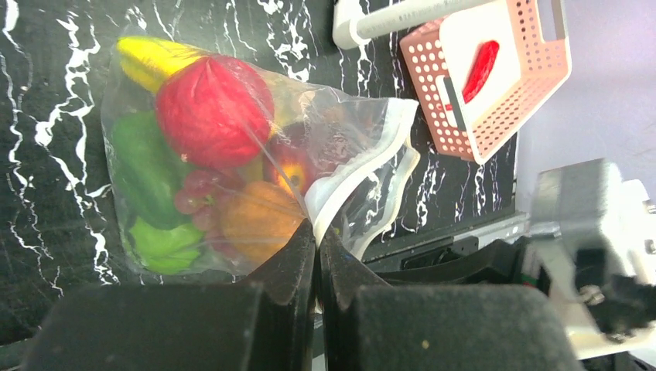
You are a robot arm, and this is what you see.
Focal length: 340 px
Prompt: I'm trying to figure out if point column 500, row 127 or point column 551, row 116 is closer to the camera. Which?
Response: Point column 500, row 127.

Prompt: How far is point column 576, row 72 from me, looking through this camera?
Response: Around 61.9 cm.

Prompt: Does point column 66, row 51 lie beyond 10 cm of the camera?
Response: Yes.

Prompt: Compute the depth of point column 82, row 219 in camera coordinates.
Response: Around 31.0 cm.

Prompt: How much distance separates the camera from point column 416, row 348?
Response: Around 3.0 cm.

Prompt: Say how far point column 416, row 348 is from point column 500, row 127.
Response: Around 58.9 cm.

